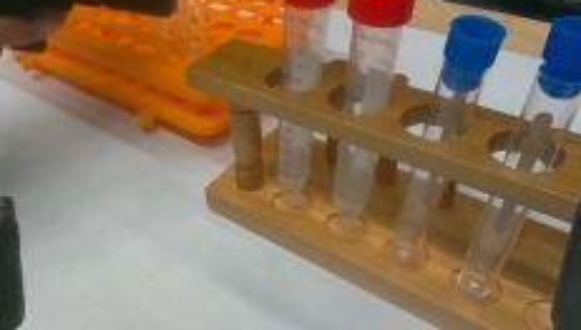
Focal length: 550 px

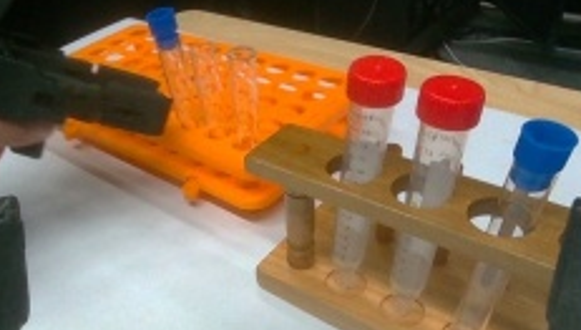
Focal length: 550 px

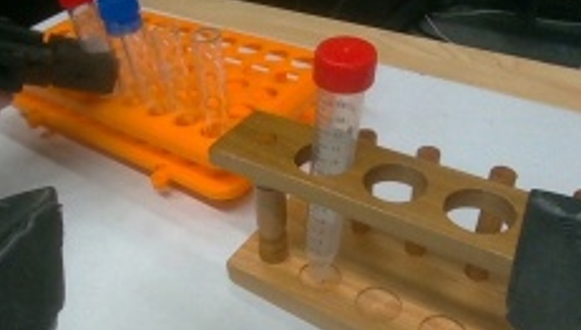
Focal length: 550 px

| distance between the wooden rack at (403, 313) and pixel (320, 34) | 36 centimetres. |
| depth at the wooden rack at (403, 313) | 24 centimetres. |
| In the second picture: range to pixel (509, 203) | 20 centimetres. |
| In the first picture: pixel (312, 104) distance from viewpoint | 21 centimetres. |
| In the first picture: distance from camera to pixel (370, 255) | 24 centimetres. |
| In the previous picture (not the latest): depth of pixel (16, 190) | 38 centimetres. |
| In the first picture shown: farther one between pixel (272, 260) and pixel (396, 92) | Pixel (272, 260). |
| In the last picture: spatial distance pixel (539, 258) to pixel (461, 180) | 12 centimetres. |
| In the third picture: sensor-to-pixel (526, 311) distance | 9 centimetres. |
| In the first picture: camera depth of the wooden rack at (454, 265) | 24 centimetres. |
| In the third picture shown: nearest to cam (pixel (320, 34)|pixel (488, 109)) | Pixel (488, 109). |
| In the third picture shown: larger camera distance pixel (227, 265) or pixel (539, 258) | Pixel (227, 265). |
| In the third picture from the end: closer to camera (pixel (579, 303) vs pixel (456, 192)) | Pixel (579, 303). |
